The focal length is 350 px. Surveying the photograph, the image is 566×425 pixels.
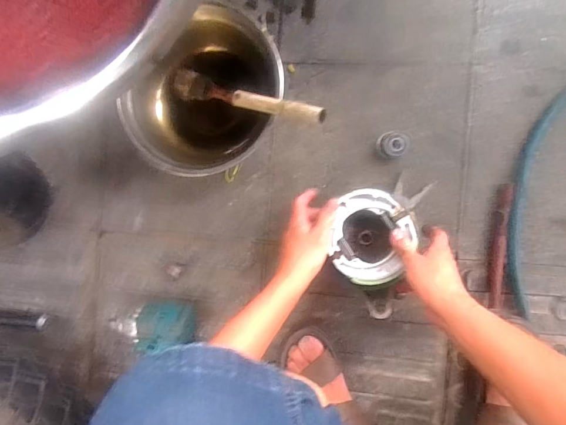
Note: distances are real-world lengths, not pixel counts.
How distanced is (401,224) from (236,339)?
0.267 metres

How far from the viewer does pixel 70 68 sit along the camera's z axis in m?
0.281

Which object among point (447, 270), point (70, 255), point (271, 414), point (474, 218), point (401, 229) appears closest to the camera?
point (271, 414)

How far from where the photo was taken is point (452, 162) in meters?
0.534

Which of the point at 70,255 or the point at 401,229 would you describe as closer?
the point at 401,229

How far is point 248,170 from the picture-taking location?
577 millimetres

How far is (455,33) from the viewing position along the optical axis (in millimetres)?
532

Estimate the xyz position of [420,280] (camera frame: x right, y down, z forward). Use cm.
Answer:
(16.3, 8.1, 41.3)

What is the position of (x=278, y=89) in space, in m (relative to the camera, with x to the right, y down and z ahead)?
(-0.006, -0.178, 0.504)

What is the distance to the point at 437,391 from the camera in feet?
1.768

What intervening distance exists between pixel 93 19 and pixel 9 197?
0.289 m

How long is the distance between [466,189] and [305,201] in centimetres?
25.0

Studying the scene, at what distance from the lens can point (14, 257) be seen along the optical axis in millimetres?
651

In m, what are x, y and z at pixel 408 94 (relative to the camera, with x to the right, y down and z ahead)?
(0.195, -0.184, 0.540)

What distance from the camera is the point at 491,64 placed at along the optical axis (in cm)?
52.8

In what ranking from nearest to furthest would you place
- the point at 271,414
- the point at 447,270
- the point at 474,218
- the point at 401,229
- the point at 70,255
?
the point at 271,414, the point at 447,270, the point at 401,229, the point at 474,218, the point at 70,255

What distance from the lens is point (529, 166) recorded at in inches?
20.68

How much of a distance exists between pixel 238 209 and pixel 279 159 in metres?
0.108

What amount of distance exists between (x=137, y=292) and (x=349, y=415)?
0.382 meters

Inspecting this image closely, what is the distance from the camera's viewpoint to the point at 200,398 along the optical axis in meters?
0.187

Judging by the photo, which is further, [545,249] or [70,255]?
[70,255]

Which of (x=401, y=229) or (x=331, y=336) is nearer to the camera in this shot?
(x=401, y=229)

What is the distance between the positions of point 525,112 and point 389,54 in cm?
22.3
